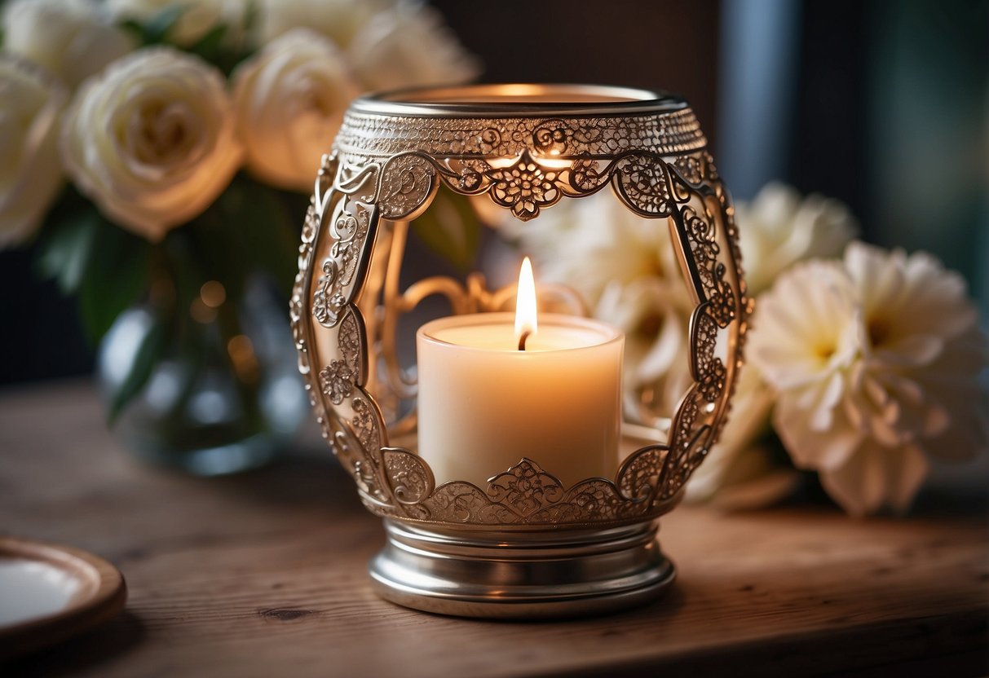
**What's your best estimate of how long the silver metal rim seen at column 518, row 101 is (centimetres)?**
~12.4 centimeters.

**How much does the silver pedestal base seen at column 520, row 570 measure along its longest side (centimetres)?**
~11.3 centimeters.

**How wide must the gripper open to fit around the glass vase seen at column 207, row 388 (centimetres)?**
~9.8 centimeters.

**Measure the width of the cream pillar candle seen at column 519, row 398 from the image. Measure in centimetres.**
~7.4 centimeters.

**The silver metal rim seen at column 518, row 101 is how far from the camera (centimetres)?**
~71.7 centimeters.

**Which has the larger depth value, the cream pillar candle seen at column 519, row 398 or the white rose seen at column 152, row 139?**
The white rose.

**What's the depth of the silver pedestal base seen at column 520, row 570 in this frame (centimetres)?**
~65.6 centimeters.

**Planning a pinch grasp on the white rose seen at column 152, row 139: how wide is it (centimetres)?**
~7.9 centimeters.

